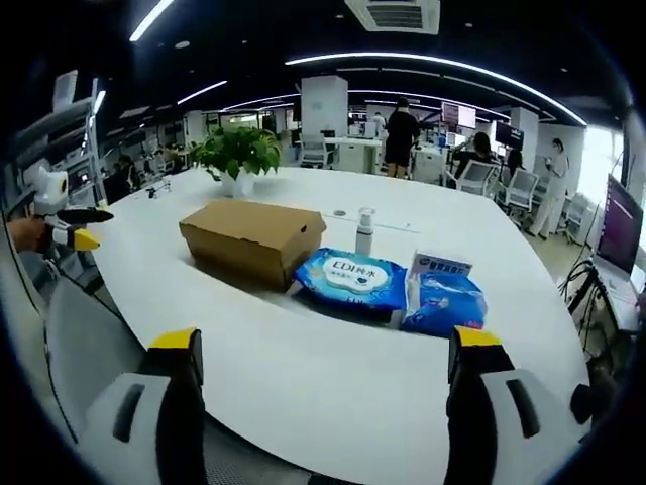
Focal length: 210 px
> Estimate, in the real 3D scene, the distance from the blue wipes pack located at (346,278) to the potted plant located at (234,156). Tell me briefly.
632 millimetres
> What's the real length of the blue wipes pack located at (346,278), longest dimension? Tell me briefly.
Probably 176 millimetres.
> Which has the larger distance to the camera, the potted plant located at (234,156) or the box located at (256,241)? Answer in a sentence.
My answer is the potted plant.
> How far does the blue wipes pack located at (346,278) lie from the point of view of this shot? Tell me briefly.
Looks like 333 millimetres.
